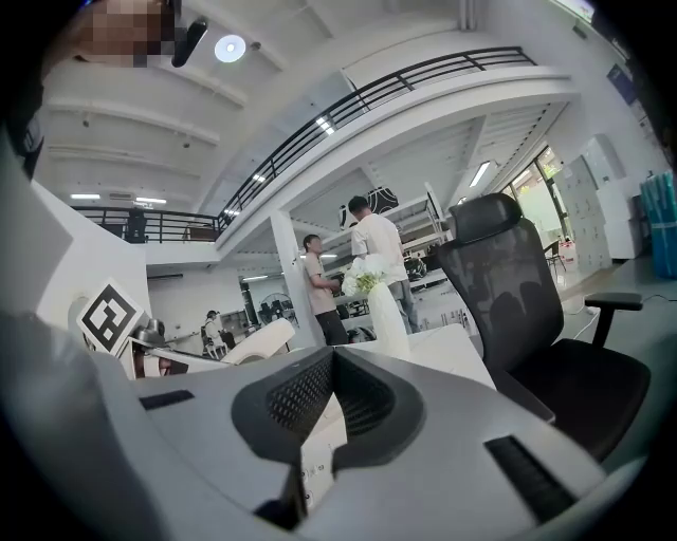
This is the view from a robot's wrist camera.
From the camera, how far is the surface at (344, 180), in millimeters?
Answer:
Estimated at 2536 millimeters.
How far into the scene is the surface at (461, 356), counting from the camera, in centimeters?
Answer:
25.7 centimeters from the camera.
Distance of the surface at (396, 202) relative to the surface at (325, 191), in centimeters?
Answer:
It's about 150.0 centimeters.
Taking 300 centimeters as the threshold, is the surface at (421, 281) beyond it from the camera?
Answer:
no
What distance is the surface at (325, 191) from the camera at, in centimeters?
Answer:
It's roughly 273.9 centimeters from the lens.
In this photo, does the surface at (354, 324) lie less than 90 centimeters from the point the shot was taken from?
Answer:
no
